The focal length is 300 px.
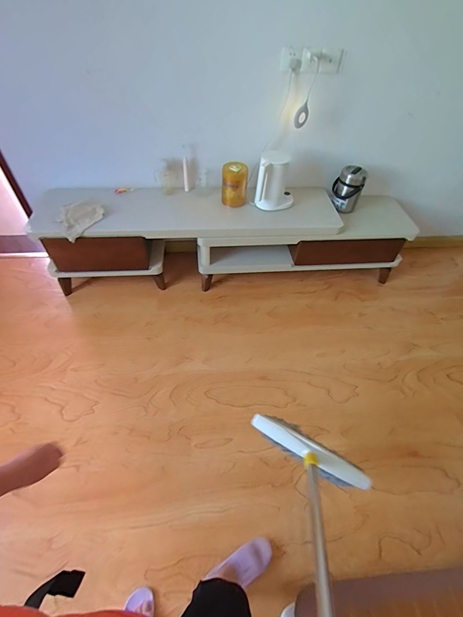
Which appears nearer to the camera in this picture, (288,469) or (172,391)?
(288,469)

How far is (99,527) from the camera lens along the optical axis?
3.494 feet

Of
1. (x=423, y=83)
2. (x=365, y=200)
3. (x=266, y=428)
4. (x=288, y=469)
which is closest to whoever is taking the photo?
(x=266, y=428)

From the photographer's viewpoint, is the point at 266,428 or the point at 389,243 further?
the point at 389,243

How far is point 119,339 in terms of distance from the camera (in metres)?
1.555

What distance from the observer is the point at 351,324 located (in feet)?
5.537

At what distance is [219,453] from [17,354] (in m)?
1.082

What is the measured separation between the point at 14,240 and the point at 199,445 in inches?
68.50

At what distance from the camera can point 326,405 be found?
4.529 feet

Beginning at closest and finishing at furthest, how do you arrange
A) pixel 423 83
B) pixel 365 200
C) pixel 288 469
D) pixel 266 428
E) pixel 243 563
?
pixel 266 428
pixel 243 563
pixel 288 469
pixel 423 83
pixel 365 200

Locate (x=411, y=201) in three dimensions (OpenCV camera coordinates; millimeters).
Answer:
(1129, -668, 1882)

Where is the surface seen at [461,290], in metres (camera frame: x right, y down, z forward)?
(1.446, -0.112, 1.893)

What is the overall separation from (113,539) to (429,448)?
4.228ft

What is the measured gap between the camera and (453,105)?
1.468 m

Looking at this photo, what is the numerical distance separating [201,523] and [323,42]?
77.35 inches

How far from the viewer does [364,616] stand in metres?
0.792

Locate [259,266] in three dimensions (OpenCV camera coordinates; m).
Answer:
(0.156, -0.234, 1.676)

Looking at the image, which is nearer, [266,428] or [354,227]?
[266,428]

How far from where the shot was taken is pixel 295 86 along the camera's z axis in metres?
1.330

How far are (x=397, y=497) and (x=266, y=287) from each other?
3.786 feet

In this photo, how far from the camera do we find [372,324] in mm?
1701

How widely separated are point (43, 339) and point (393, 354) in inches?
71.00

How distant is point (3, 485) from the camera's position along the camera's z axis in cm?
45.4
